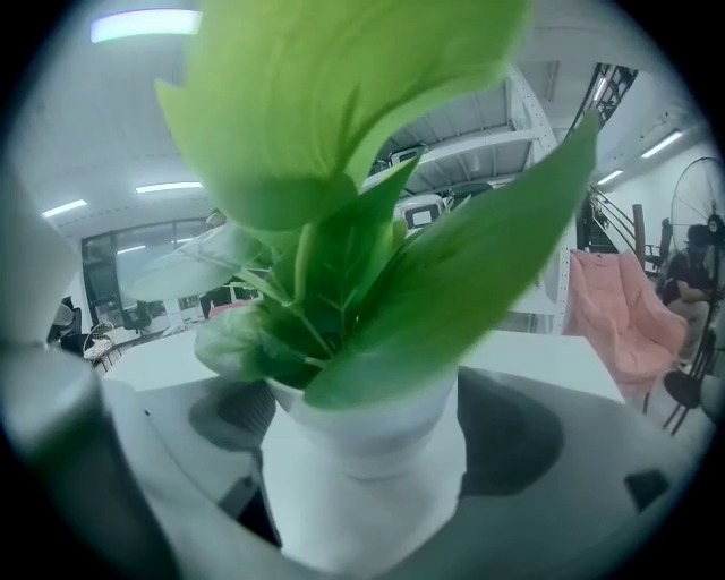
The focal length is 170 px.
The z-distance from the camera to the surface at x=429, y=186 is 119.0 cm.
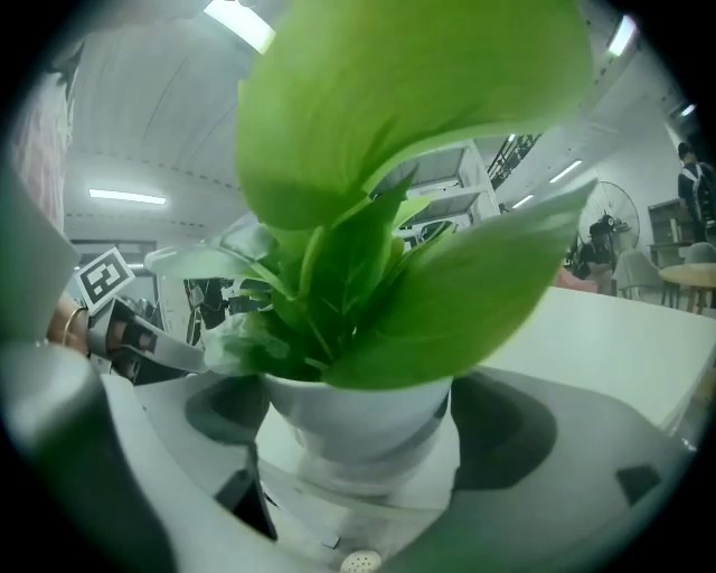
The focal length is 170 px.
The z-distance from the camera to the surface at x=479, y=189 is 99.1 cm.
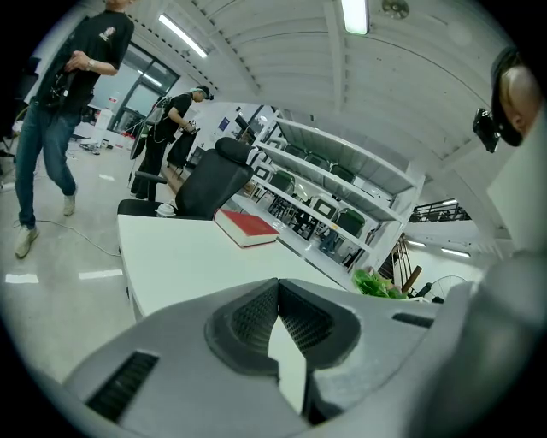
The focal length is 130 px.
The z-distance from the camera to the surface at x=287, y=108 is 221.1 cm.
